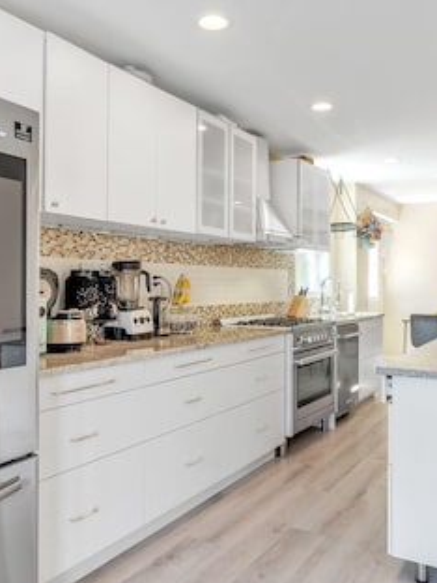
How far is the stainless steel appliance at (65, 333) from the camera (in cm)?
254.9
